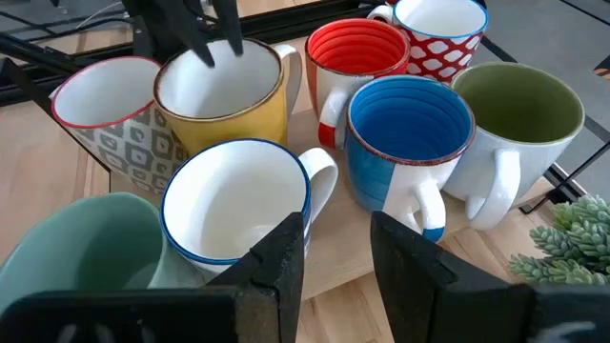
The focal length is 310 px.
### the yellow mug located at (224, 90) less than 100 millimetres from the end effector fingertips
no

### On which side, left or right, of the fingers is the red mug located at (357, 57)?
right

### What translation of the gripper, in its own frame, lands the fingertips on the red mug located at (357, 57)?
right by 35 millimetres, then up by 55 millimetres, then forward by 226 millimetres

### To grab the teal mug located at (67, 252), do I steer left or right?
left

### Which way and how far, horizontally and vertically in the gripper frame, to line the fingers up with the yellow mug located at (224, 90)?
left by 82 millimetres, then up by 29 millimetres

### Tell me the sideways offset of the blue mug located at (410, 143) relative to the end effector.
right by 73 millimetres

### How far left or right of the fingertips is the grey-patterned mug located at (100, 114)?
left by 189 millimetres

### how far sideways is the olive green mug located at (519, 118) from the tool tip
right by 172 millimetres

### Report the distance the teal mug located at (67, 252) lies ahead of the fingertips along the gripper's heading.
68 millimetres

